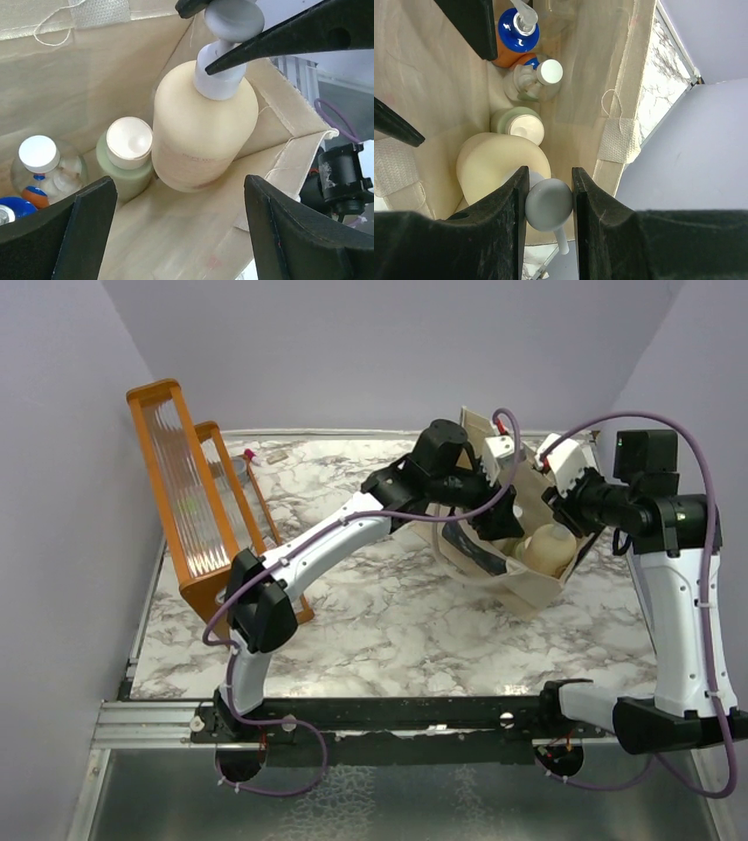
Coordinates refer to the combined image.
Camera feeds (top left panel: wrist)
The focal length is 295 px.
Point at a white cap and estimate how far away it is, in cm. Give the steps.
Location: (45, 167)
Edges: (24, 140), (54, 168)
Size in pixels = sqrt((54 - 24)**2 + (168 - 140)**2) = 41 px
Actual size ~ 3.5 cm
Distance from the camera = focal length * actual size / size in pixels = 295 * 3.5 / 41 = 25.2 cm
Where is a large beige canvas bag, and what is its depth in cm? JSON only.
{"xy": [41, 74], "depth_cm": 22.4}
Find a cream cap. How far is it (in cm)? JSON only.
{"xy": [128, 152], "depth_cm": 29.0}
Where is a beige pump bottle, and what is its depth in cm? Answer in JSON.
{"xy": [202, 130], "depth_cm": 19.4}
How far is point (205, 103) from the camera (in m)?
0.19
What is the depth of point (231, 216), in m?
0.21
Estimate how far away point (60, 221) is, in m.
0.09
